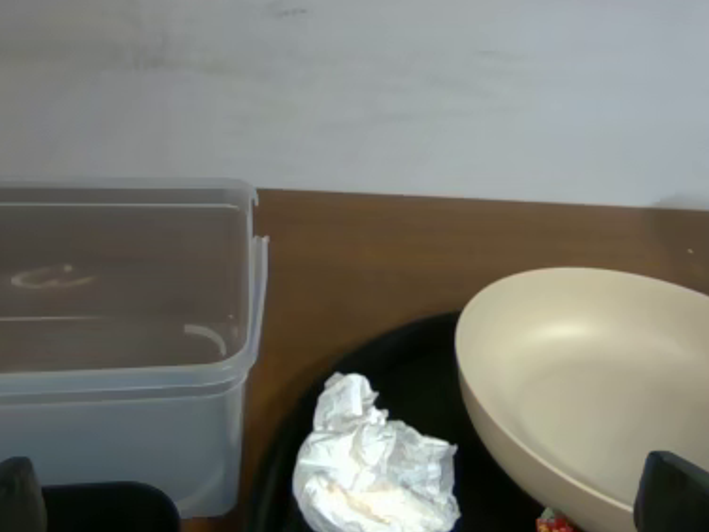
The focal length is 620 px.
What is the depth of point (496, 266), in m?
0.517
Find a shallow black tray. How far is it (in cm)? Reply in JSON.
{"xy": [404, 361], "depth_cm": 38.9}
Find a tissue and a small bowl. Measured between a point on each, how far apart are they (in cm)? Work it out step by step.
Tissue: pixel (374, 497), depth: about 28.4 cm
Small bowl: pixel (617, 366), depth: about 39.3 cm
Difference in the image plane: about 16.7 cm
Depth difference = 39.3 - 28.4 = 10.9 cm
Total distance = sqrt(difference in the image plane^2 + depth difference^2) = sqrt(16.7^2 + 10.9^2) = 19.9 cm
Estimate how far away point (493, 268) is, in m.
0.514
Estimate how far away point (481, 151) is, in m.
0.616
